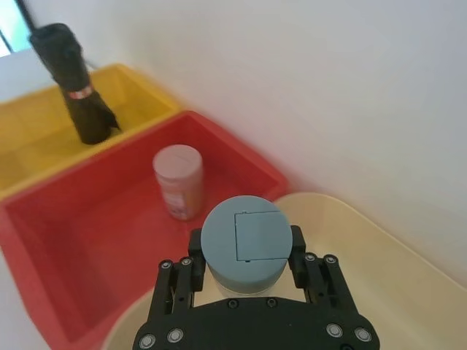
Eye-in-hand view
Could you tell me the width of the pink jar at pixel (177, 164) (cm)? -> 4.6 centimetres
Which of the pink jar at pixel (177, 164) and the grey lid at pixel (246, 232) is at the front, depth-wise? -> The grey lid
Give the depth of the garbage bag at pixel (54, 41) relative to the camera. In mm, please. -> 308 millimetres
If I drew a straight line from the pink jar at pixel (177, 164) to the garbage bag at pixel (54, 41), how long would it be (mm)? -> 196 millimetres
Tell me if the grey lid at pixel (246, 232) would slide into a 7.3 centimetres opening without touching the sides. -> Yes
